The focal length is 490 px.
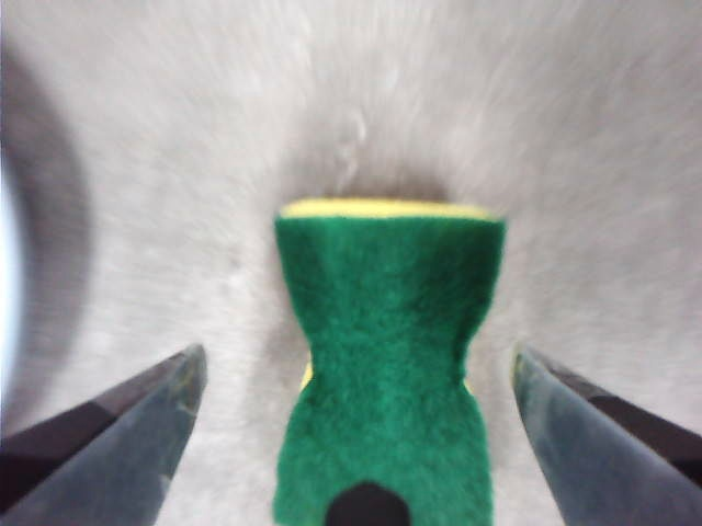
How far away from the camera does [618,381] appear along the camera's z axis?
171 mm

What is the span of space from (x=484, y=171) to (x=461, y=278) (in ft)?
0.17

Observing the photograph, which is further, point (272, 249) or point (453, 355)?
point (272, 249)

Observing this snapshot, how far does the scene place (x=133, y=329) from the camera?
0.18 m

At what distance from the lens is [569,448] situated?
0.342ft

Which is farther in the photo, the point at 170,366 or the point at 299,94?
the point at 299,94

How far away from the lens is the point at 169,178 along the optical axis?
178 millimetres

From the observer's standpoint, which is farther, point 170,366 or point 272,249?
point 272,249

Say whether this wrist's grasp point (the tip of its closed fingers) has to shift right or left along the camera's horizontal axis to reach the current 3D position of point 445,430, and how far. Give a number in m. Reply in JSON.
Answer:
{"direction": "right", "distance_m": 0.025}

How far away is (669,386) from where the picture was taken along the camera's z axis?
170mm

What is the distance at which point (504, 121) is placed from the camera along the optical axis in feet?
0.56

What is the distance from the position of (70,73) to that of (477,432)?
0.19m

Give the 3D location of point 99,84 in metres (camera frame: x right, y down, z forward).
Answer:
(-0.094, -0.064, 0.179)

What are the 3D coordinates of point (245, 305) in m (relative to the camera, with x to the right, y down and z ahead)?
(-0.041, 0.016, 0.177)

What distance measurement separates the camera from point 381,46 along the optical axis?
0.17 meters

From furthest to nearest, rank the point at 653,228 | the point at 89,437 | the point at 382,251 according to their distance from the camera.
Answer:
the point at 653,228, the point at 382,251, the point at 89,437

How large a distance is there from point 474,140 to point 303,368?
10.0cm

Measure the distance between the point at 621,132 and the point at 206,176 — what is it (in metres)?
0.14

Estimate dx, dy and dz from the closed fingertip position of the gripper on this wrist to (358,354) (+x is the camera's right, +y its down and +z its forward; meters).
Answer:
(0.000, 0.001, 0.009)

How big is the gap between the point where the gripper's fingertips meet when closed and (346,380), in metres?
0.01

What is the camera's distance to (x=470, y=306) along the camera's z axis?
145mm

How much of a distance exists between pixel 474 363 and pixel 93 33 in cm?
18.0

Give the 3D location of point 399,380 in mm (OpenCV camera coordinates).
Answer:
(11, 34, 141)

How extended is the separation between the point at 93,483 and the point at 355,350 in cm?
7.4

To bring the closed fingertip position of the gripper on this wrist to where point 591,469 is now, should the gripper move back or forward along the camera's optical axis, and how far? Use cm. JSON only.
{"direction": "back", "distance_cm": 3.7}

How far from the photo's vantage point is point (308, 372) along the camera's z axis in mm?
171

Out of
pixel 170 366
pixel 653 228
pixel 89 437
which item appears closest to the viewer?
pixel 89 437
